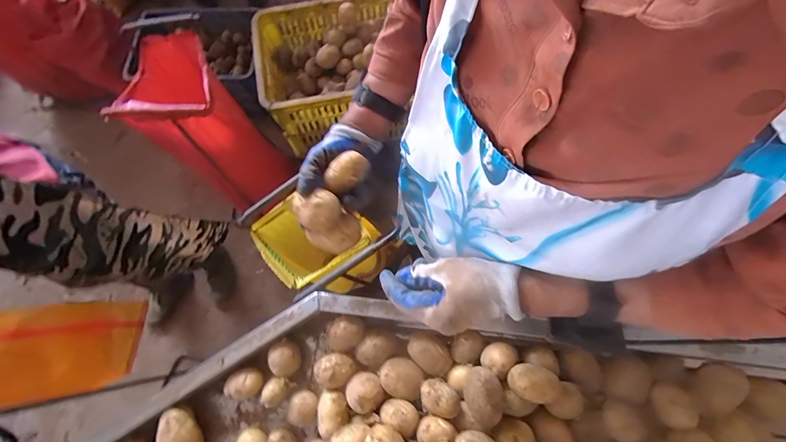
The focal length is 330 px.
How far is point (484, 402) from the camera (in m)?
0.407
